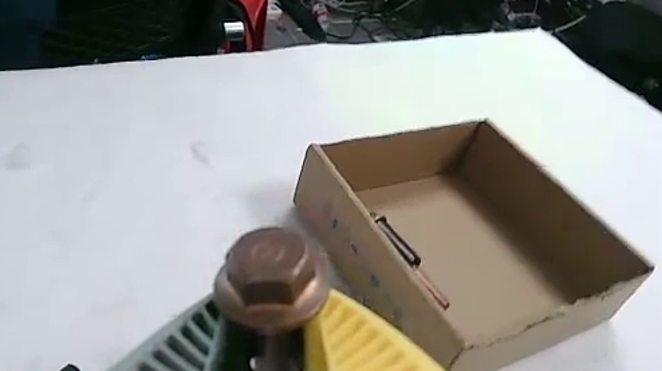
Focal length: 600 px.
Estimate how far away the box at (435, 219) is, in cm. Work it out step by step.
Real size ≈ 17.7 cm
Edge pixels: (339, 141), (577, 333)
Size in the image = √((577 − 339)² + (333 − 141)²) = 306 px
Distance from the camera = focal length × real size ÷ size in the image = 600 × 17.7 ÷ 306 = 34.7 cm
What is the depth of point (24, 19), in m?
0.483
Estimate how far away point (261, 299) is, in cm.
11.3
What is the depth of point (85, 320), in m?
0.304
